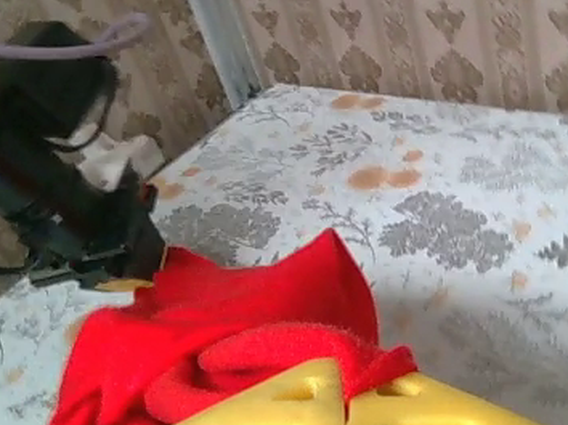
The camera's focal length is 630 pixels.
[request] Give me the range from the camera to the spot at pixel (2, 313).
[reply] around 66.6 cm
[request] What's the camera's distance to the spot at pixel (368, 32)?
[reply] around 75.3 cm
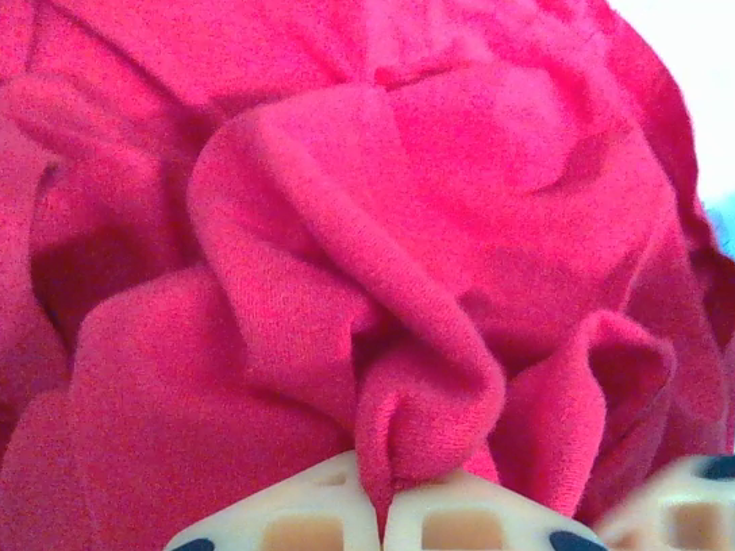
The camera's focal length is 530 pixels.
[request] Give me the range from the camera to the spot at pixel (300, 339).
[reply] around 9.9 cm
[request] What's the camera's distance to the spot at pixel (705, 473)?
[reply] around 11.6 cm
